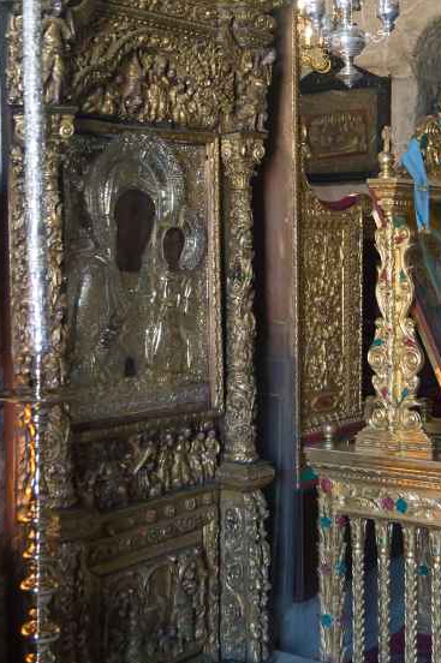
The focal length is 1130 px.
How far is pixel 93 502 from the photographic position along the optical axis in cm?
334

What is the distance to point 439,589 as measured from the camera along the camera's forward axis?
11.8 feet

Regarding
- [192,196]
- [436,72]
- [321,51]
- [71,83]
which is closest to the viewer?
[71,83]

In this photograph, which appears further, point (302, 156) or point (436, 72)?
point (436, 72)

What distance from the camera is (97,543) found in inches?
132

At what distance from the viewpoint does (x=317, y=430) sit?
4.15 metres

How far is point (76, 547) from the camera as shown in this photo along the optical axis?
314cm

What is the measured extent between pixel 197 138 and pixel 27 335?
1.00 metres

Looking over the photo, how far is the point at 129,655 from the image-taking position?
11.4 ft

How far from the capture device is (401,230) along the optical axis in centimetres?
367

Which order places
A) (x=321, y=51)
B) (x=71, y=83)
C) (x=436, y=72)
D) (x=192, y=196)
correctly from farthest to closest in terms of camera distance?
(x=436, y=72) → (x=321, y=51) → (x=192, y=196) → (x=71, y=83)

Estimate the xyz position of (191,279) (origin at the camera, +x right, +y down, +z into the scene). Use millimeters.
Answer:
(-95, -172, 3716)

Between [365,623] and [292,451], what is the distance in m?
0.79

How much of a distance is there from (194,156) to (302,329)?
2.53ft

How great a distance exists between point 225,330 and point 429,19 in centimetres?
470

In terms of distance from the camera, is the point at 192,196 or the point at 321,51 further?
the point at 321,51

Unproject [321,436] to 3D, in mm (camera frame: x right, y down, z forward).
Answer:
(369, 384, 4144)

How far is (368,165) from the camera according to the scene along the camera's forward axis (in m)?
8.14

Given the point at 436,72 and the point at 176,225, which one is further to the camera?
the point at 436,72

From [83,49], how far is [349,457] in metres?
1.53

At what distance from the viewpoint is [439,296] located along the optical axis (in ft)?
12.8

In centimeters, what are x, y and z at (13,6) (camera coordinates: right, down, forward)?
(-54, -85, 294)

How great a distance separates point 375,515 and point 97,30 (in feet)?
5.77
